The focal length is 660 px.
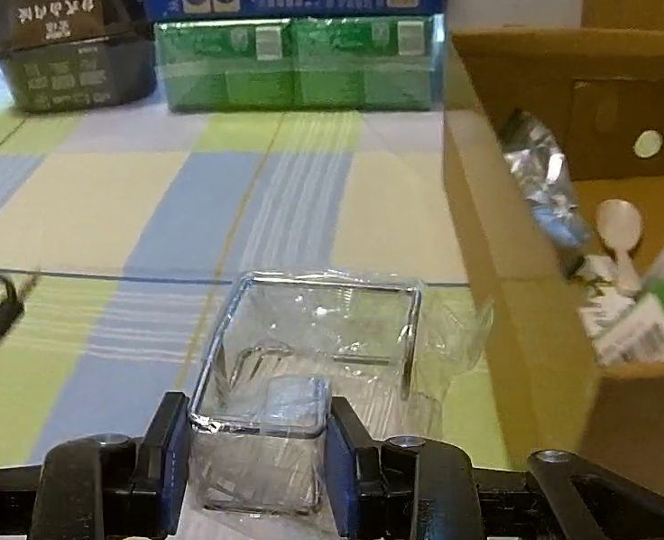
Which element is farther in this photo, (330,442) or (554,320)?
(554,320)

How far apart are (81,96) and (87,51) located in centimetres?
5.7

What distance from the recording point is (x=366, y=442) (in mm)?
109

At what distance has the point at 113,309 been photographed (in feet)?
1.414

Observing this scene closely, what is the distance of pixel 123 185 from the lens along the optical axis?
55.1 centimetres

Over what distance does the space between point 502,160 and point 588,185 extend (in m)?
0.254

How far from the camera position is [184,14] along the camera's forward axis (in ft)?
1.949

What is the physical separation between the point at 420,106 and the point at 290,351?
0.514 metres

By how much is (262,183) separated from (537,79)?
9.18 inches

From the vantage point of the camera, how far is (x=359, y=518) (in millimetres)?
97

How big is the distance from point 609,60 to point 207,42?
1.178 ft

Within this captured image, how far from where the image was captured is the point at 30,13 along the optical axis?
588 mm

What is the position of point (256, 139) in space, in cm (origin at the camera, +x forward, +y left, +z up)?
(60.3, 6.7, 11.8)

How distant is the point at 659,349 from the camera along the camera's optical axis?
208 millimetres

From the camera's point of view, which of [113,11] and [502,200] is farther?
[113,11]

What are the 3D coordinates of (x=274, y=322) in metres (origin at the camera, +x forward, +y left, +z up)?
(0.160, 0.014, -0.013)

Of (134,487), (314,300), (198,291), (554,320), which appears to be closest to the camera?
(134,487)

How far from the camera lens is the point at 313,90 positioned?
2.049 feet

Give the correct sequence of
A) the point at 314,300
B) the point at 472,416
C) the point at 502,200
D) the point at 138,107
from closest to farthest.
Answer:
the point at 314,300 < the point at 502,200 < the point at 472,416 < the point at 138,107

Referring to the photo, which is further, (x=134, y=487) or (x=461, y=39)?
(x=461, y=39)

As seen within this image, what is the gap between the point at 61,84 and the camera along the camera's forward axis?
25.44 inches

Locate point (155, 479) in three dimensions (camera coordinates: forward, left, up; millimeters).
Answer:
(94, 25, -31)

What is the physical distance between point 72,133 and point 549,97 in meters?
0.451
